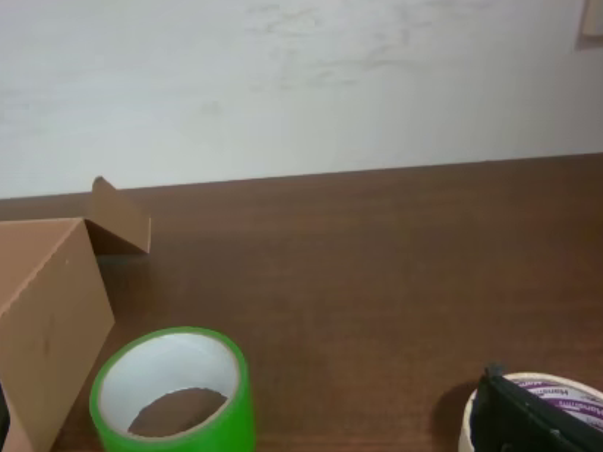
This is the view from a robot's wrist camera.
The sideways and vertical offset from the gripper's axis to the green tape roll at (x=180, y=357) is 0.039 m left and 0.135 m down.
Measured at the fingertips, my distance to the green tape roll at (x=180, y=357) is 0.220 m.
